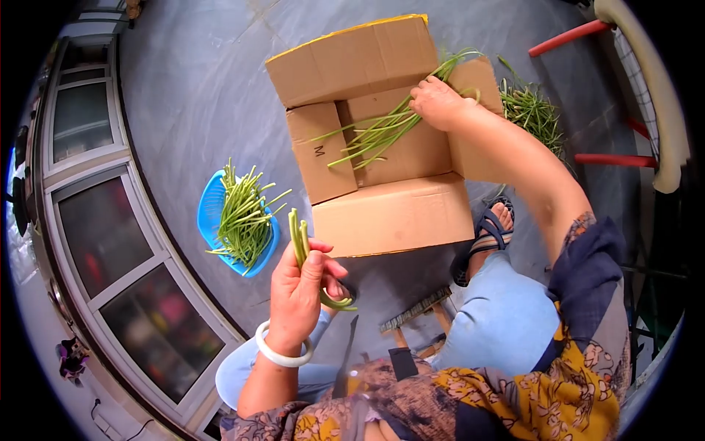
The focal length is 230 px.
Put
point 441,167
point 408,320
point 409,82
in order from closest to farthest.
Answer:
point 409,82, point 441,167, point 408,320

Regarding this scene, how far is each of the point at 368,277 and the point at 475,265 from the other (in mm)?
314

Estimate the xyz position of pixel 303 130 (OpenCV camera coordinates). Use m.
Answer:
(-0.102, -0.183, 0.458)

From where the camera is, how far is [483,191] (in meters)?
0.491

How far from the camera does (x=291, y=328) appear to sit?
21.4 centimetres

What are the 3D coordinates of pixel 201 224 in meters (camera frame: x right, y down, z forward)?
(-0.479, 0.030, 0.610)

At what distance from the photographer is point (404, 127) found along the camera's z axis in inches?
18.97

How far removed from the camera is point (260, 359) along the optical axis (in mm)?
220

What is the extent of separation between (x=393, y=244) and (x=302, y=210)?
30.1cm

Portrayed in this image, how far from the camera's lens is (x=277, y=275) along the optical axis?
0.764 feet

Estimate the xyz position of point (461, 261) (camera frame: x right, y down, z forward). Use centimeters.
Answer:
(30.4, 12.5, 55.6)

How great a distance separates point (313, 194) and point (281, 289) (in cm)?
29.7

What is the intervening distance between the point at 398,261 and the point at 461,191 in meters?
0.279

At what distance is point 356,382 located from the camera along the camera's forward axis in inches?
9.81

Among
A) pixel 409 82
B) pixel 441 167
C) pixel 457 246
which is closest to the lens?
pixel 409 82

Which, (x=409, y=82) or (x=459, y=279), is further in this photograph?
(x=459, y=279)

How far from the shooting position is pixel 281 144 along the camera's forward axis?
57.4 cm

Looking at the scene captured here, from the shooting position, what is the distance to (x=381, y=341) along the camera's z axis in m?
0.707

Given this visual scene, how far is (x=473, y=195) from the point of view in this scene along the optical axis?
19.63 inches

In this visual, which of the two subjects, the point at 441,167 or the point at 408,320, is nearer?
the point at 441,167

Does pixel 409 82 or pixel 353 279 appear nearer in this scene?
pixel 409 82

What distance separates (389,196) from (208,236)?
22.91 inches

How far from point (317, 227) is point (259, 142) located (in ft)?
1.025
